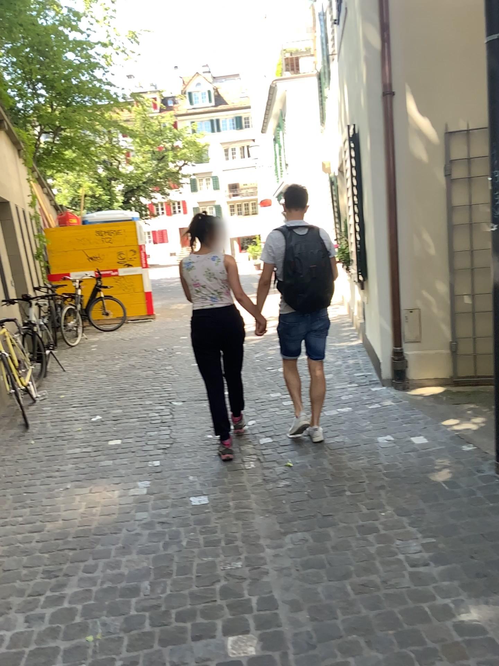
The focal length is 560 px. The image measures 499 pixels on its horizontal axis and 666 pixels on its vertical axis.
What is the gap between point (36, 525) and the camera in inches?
117

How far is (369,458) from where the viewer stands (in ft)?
11.7

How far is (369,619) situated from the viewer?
6.85 ft

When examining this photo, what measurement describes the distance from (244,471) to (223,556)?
1.01 m

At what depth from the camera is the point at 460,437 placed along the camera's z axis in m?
3.73

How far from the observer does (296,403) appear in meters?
3.99

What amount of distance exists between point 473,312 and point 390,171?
138 cm

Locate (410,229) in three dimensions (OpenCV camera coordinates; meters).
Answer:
(1.36, -0.87, 4.72)

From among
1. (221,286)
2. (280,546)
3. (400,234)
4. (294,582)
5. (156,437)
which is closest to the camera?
(294,582)

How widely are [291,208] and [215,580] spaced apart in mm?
2246

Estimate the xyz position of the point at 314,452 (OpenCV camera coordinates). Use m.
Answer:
(0.43, 0.82, 3.75)

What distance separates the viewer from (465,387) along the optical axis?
4770mm

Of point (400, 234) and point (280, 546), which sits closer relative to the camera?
point (280, 546)

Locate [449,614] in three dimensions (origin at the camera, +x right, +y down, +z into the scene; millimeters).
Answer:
(745, 1057, 2082)

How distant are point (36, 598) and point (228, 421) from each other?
186 cm

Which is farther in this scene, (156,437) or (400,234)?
(400,234)

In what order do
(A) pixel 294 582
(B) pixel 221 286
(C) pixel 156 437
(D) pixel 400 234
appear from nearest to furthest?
1. (A) pixel 294 582
2. (B) pixel 221 286
3. (C) pixel 156 437
4. (D) pixel 400 234

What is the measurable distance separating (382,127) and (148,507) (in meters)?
3.47

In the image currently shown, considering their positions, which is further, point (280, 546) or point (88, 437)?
point (88, 437)

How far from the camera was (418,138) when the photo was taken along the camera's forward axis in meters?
4.57

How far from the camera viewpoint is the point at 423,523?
271cm

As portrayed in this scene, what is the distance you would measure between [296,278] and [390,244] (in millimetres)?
1554

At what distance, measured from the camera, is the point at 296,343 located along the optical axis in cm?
377
